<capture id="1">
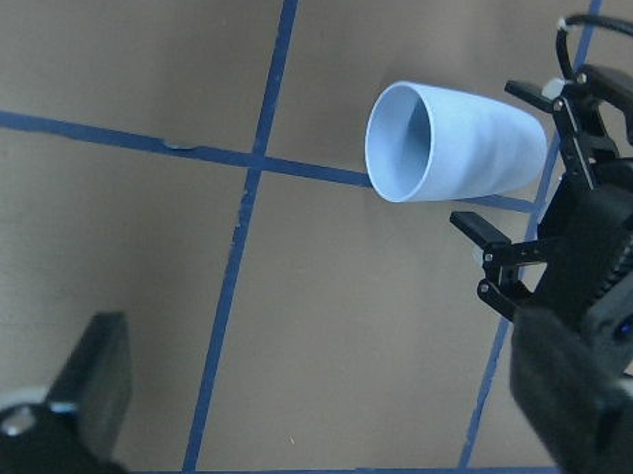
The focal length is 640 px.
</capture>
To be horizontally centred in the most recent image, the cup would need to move left.
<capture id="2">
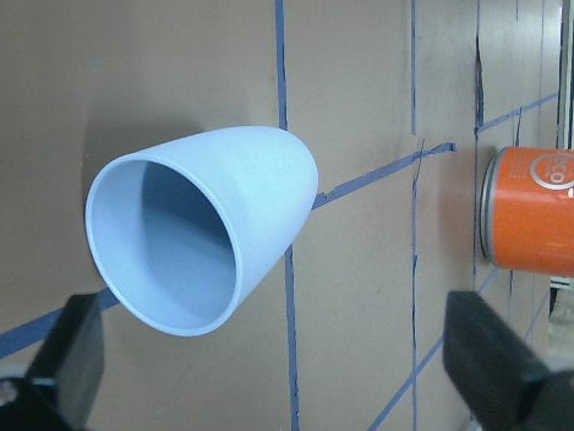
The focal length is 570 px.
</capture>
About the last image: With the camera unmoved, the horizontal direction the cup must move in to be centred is right.
